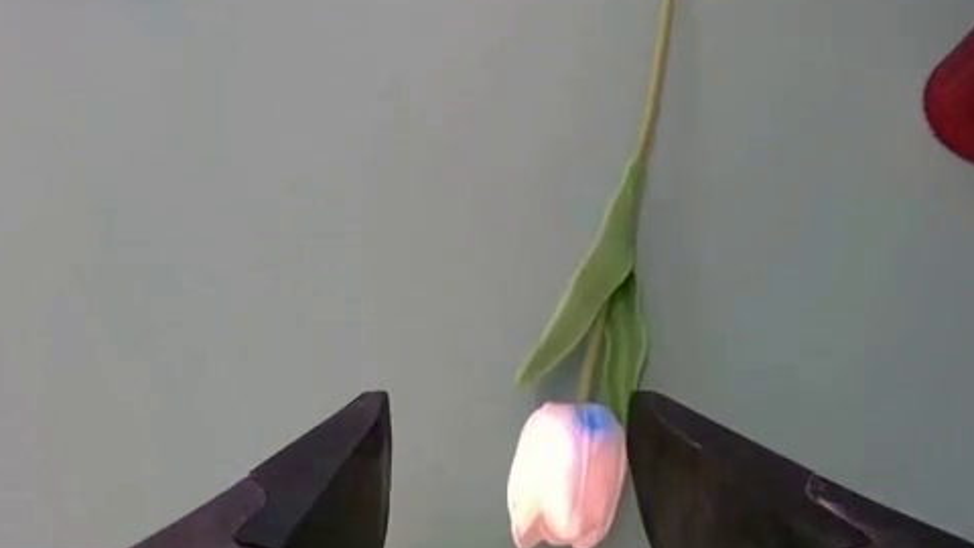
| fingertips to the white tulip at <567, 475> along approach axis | 7.2cm |
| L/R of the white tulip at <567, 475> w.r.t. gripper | right |
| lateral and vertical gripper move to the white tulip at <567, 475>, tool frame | 2.5cm to the right and 5.8cm down |
